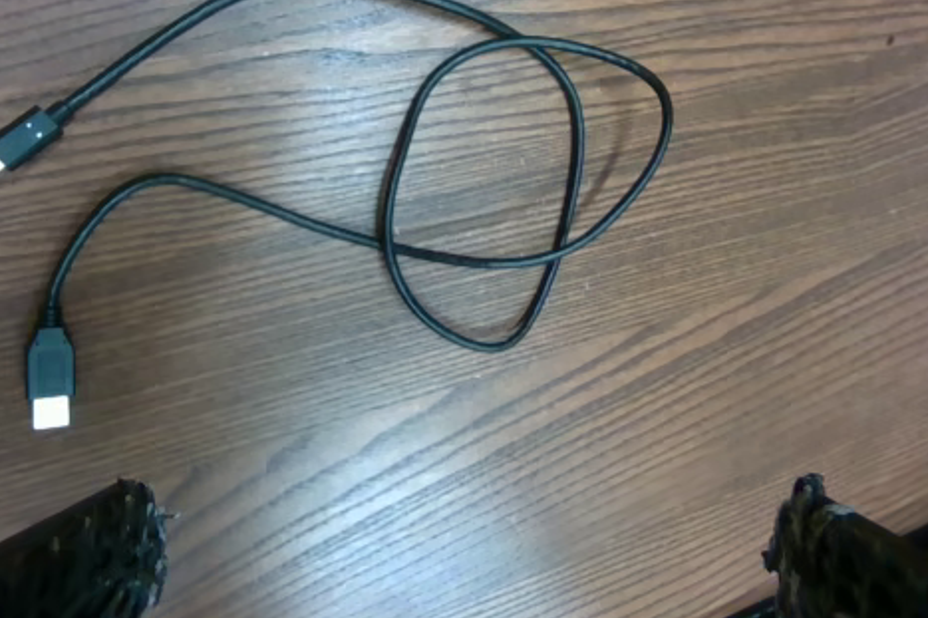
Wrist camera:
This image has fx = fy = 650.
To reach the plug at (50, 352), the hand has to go left.
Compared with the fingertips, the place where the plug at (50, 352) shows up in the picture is higher.
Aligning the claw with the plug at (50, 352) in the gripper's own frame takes 15.9 cm left and 5.5 cm down.
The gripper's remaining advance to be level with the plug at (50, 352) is 13.5 cm.
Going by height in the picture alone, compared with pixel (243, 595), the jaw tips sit higher.
